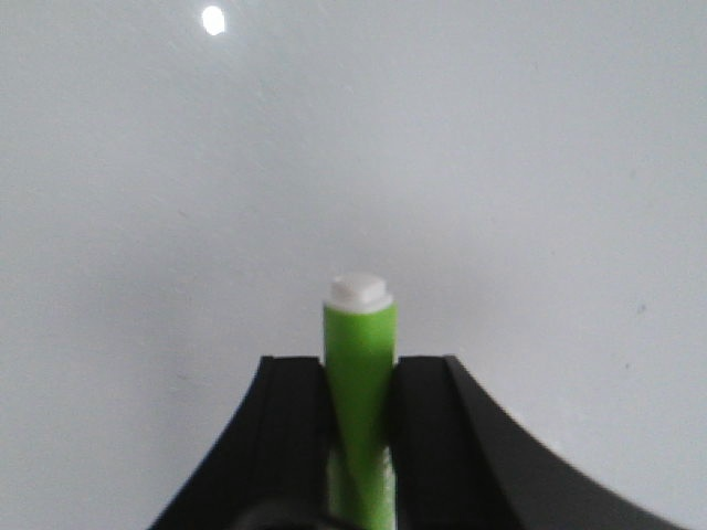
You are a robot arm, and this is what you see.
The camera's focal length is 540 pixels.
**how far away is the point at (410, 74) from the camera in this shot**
21.2 centimetres

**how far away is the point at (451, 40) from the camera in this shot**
21.3 centimetres

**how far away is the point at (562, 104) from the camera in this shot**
21.1 centimetres

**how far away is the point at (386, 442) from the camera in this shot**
11.0 centimetres

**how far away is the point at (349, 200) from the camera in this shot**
20.8 centimetres

